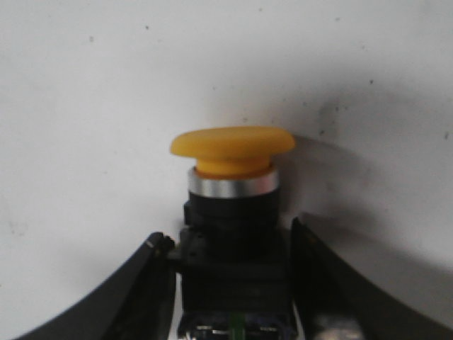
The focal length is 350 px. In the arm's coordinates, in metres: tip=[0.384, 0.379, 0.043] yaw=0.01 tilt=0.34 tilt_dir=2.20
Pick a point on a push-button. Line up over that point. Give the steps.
Push-button: pixel (232, 205)
Spot straight below the gripper: (233, 257)
Offset right in the picture: about 0.003 m
Offset up in the picture: about 0.021 m
Picture right, in the arm's axes = (cos(yaw), sin(yaw)) = (cos(0.01), sin(0.01)) = (1.000, 0.010)
Picture up, in the arm's axes = (-sin(yaw), cos(yaw)) = (-0.010, 1.000)
Move = offset right * picture right + offset up * picture up = 0.003 * (1.000, 0.010) + 0.021 * (-0.010, 1.000) = (0.003, 0.021) m
Goal = tip + move = (0.384, 0.379) + (0.003, 0.021) = (0.387, 0.400) m
Distance to move = sqrt(0.003^2 + 0.021^2) = 0.021 m
Lined up already (within 0.02 m)? 0.021 >= 0.02, so no
